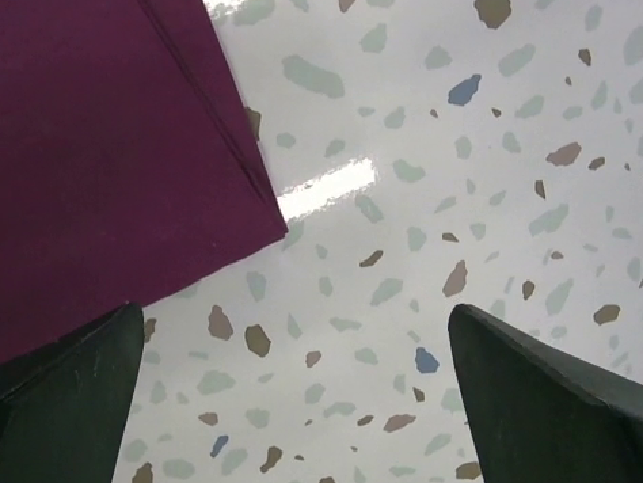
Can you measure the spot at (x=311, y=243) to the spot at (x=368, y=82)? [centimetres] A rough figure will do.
8 centimetres

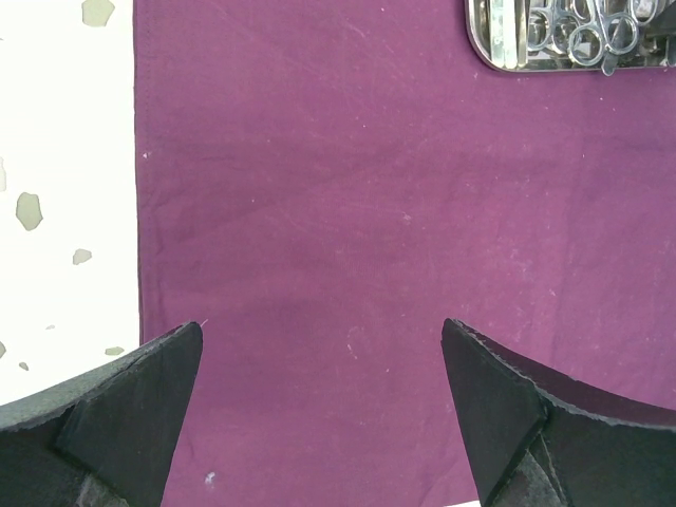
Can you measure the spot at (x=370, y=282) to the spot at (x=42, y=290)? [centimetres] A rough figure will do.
19 centimetres

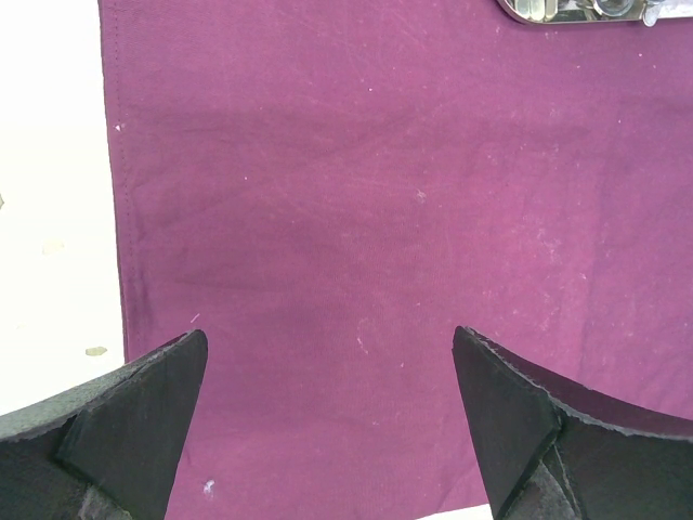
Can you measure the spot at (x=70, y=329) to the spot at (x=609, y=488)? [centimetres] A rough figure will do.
24 centimetres

